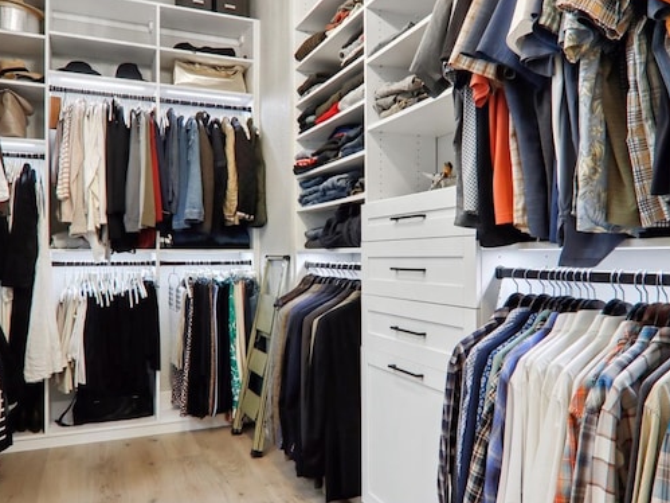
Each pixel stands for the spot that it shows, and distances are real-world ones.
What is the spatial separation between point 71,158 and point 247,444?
1.83 metres

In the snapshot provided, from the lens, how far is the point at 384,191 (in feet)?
7.65

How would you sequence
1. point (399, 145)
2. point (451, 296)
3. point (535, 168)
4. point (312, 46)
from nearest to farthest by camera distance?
point (535, 168) < point (451, 296) < point (399, 145) < point (312, 46)

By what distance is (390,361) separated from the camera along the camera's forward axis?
6.69ft

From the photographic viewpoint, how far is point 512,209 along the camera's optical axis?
1321mm

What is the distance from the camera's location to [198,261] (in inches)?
145

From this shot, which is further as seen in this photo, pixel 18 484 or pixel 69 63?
pixel 69 63

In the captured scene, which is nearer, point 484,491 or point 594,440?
point 594,440

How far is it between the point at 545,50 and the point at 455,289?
0.78 metres

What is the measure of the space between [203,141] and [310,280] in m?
1.11

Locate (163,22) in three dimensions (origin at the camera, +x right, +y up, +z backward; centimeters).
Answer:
(-111, 149, -370)

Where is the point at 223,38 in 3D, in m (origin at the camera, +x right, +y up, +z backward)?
(-0.77, 1.47, -3.93)

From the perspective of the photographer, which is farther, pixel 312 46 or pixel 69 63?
pixel 69 63

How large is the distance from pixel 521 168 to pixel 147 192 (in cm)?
242

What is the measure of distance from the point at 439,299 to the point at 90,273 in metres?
2.49

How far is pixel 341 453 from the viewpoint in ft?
7.58

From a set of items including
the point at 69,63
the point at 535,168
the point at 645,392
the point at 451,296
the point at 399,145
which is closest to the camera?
the point at 645,392

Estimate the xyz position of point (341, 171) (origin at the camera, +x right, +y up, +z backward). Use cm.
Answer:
(4, 40, -285)

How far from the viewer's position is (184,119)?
341cm

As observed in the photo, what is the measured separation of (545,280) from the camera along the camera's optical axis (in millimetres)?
1492

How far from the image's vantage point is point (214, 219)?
11.1 ft

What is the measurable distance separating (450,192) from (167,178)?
2.06m

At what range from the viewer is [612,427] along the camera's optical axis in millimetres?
979
